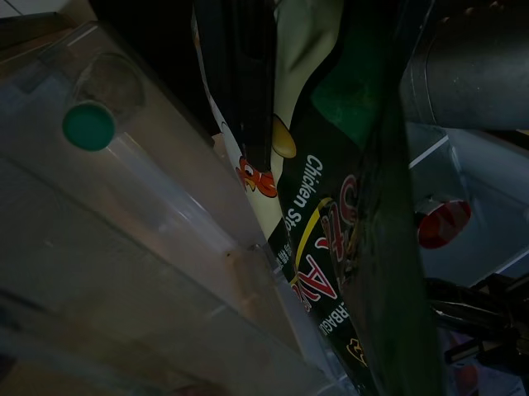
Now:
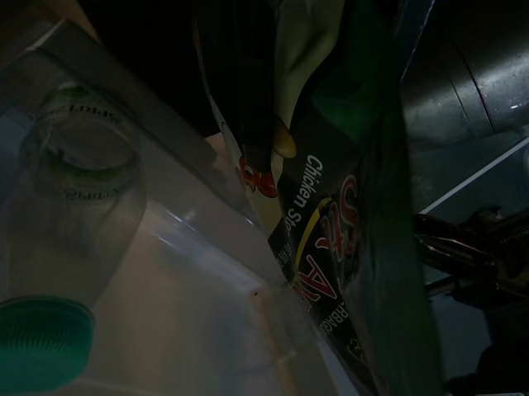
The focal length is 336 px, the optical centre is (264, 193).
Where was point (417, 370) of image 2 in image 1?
on the gripper
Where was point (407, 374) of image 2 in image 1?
on the gripper
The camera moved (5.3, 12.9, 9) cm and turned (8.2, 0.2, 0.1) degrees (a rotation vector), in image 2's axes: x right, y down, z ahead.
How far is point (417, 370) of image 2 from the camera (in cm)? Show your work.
In image 1: it moves with the camera, so can't triangulate
Estimated depth: about 8.0 cm
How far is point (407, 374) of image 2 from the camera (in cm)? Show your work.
In image 1: it moves with the camera, so can't triangulate
Estimated depth: about 8.6 cm
